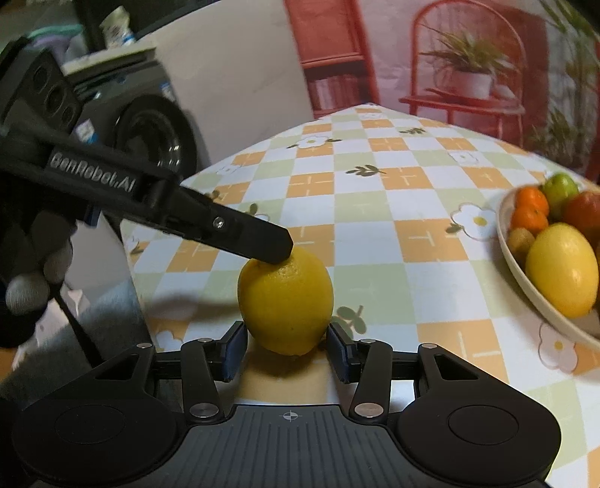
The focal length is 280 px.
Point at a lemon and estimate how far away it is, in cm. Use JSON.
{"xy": [286, 300], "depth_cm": 12.3}
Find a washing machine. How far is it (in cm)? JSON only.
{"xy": [132, 112], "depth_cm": 79.8}
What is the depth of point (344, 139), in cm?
40.7
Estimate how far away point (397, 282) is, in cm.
19.0
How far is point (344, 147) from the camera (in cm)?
38.5
